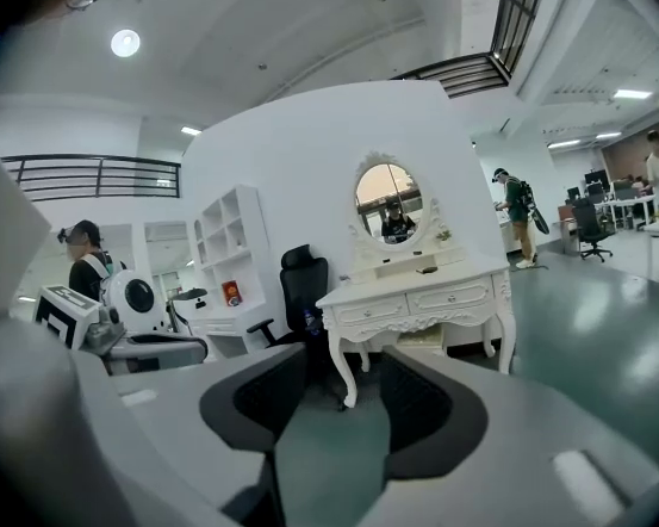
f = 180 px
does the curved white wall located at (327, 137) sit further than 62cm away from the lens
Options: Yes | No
Yes
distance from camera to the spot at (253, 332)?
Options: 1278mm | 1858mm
1278mm
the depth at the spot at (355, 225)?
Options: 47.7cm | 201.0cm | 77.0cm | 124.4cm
124.4cm
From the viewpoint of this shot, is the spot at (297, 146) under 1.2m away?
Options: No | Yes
No
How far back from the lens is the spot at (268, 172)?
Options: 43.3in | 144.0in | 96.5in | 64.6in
64.6in
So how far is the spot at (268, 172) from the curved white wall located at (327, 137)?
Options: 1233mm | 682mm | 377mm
682mm
